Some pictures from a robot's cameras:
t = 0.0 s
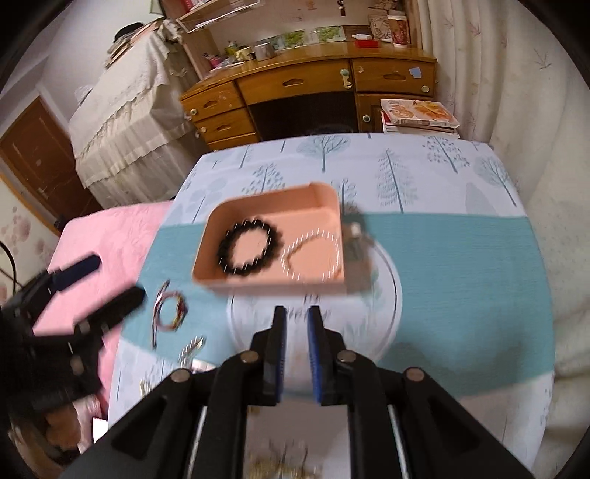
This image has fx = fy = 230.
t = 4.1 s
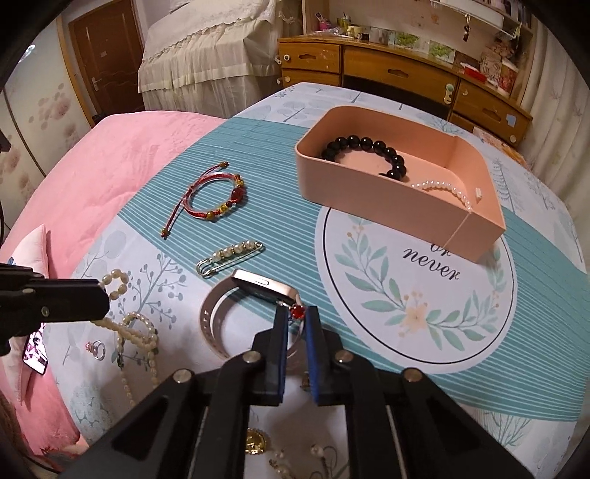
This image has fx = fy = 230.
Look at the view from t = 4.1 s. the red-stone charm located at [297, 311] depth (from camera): 12.5cm
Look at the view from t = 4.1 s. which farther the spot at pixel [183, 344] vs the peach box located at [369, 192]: The peach box located at [369, 192]
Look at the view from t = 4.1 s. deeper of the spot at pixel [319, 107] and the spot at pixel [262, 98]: The spot at pixel [262, 98]
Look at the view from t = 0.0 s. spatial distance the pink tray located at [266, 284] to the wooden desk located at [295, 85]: 89.6cm
